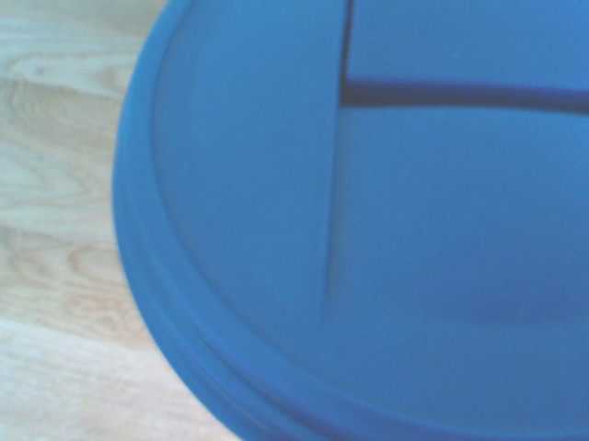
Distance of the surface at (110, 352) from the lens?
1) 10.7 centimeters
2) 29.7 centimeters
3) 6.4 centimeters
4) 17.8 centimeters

2)

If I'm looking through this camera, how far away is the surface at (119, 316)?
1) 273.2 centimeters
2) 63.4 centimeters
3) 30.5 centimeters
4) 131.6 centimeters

3)

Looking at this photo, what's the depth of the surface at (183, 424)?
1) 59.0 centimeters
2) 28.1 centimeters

2)

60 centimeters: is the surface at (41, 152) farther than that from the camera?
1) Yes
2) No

2)

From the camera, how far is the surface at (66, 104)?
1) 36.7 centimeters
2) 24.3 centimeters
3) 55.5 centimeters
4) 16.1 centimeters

1)

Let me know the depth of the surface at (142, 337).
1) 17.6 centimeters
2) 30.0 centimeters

2)

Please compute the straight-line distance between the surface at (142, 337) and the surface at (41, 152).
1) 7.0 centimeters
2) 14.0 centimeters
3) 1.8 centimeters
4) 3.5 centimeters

2)

